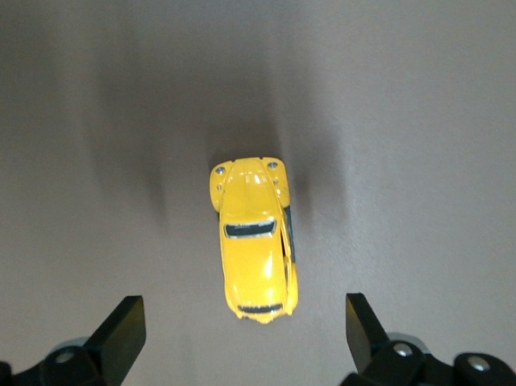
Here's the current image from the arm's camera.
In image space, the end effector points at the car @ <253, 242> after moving up.
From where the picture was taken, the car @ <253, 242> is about 171 millimeters away.
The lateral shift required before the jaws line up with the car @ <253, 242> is 3 millimeters to the right.
